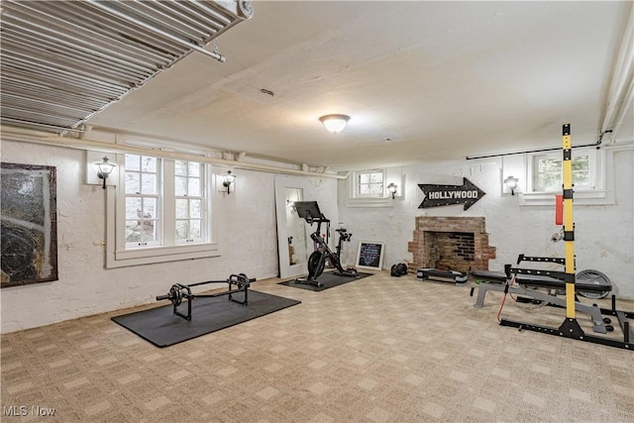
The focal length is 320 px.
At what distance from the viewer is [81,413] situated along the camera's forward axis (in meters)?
2.28

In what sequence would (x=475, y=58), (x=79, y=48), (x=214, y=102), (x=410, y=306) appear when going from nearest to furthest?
(x=79, y=48)
(x=475, y=58)
(x=214, y=102)
(x=410, y=306)

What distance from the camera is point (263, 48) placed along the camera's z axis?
7.38 ft

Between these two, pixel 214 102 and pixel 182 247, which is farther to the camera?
pixel 182 247

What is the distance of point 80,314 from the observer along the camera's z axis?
14.3 feet

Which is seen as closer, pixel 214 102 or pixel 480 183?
pixel 214 102

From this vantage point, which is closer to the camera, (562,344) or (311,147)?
(562,344)

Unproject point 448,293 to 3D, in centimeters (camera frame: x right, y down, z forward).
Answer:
(231, 145, 562)

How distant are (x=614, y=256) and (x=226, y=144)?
676 cm

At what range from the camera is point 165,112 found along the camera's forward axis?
371 cm

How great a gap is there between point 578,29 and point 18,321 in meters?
6.13

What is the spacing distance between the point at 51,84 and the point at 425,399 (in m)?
3.55

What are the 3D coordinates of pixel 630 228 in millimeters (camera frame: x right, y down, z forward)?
(5122, 275, 5227)

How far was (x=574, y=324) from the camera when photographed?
11.6 ft

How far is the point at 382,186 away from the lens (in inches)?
321

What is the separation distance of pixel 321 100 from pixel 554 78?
2081 millimetres

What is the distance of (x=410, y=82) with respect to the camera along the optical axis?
2865 mm

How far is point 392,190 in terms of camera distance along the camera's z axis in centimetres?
778

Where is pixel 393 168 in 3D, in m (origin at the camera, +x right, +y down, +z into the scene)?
(1.90, -1.05, 7.92)

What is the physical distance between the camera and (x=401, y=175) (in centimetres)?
777

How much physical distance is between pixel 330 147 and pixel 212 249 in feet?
9.26

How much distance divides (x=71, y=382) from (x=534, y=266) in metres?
6.98

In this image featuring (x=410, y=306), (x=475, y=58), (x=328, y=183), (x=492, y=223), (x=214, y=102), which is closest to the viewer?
(x=475, y=58)
